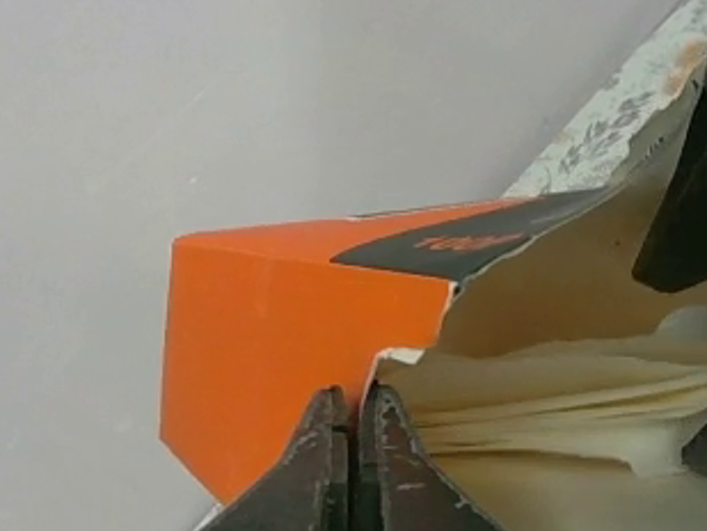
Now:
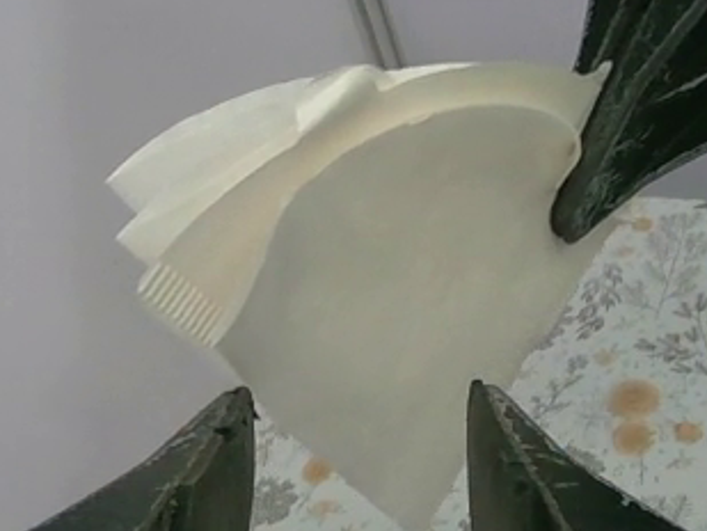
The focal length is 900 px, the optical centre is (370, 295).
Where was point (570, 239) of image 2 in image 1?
moved
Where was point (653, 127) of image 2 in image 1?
moved
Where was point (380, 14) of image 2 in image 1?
out of view
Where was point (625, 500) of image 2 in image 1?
on the gripper
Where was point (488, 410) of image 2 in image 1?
on the gripper
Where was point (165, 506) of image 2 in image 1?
on the gripper
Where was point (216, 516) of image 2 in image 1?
on the gripper
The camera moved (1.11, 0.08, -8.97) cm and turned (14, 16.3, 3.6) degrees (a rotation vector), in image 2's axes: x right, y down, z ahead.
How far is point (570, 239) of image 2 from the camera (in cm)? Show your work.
In image 1: it moved, so can't triangulate
Depth by eye ≈ 23.1 cm
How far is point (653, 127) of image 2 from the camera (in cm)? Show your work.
In image 1: it moved, so can't triangulate
Depth by eye ≈ 22.9 cm
